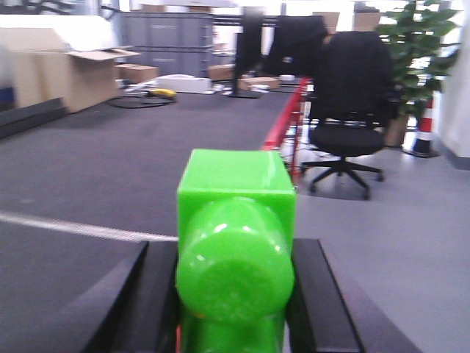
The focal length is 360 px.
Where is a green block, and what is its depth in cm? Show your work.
Pixel: (237, 220)
Edge pixels: (178, 250), (292, 251)
Apparent size = √((292 - 178)² + (251 - 250)²) = 114 px
True size ≈ 2.9 cm
Distance from the camera = focal length × true size / apparent size = 360 × 2.9 / 114 = 9.2 cm
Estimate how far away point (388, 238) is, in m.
2.448
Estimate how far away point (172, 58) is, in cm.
261.7
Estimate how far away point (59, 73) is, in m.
1.590
